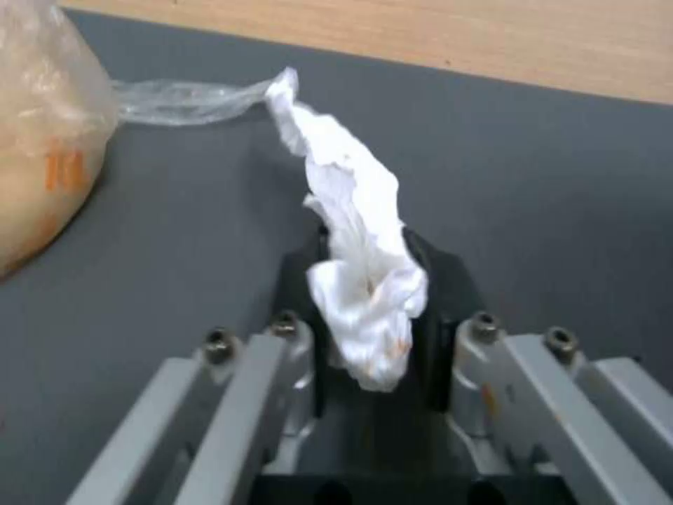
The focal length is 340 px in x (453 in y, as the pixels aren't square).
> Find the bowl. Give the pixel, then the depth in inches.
not in the image
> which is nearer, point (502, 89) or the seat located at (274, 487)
no seat in this image
> Give a pixel on the bag, and its distance along the optical axis in inches.
(43, 141), 4 in
